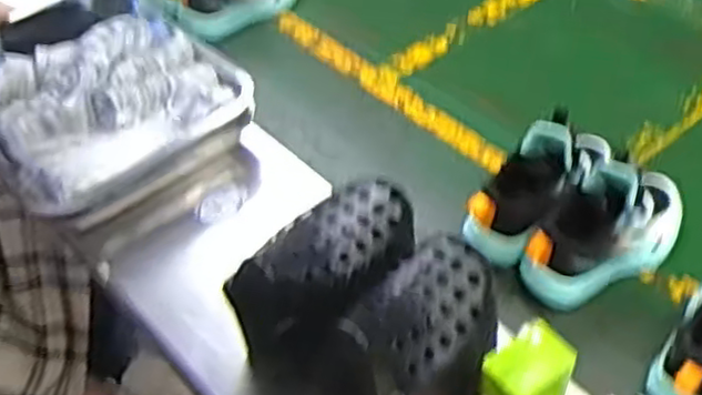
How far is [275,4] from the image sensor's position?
3.475ft

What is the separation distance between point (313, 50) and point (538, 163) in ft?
1.257

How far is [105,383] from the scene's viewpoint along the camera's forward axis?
3.584ft

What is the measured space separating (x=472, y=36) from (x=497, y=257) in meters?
0.398

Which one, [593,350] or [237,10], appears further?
[237,10]

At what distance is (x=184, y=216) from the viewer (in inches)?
32.60

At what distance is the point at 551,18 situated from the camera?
103.9cm

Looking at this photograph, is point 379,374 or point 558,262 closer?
point 379,374

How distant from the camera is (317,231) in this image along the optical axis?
1.894 ft

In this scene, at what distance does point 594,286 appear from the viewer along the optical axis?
72.8 centimetres

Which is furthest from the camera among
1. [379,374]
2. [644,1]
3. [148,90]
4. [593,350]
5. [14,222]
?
[644,1]

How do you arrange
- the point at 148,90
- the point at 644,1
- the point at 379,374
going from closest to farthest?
the point at 379,374 < the point at 148,90 < the point at 644,1

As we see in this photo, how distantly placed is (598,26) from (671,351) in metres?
0.518

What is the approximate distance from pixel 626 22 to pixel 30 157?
0.759 metres

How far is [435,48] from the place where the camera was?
3.363 feet

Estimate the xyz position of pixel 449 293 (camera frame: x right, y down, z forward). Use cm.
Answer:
(7.2, 7.0, 56.0)

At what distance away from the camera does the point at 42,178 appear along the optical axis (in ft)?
2.442

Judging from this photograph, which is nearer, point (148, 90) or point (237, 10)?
point (148, 90)

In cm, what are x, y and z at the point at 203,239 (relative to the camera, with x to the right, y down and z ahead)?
(-15.5, 4.4, 81.9)

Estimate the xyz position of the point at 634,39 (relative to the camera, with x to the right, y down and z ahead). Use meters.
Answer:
(0.373, -0.207, 1.004)

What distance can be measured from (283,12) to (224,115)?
0.985ft

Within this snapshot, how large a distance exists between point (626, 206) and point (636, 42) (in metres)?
0.384

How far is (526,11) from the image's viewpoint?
1065mm
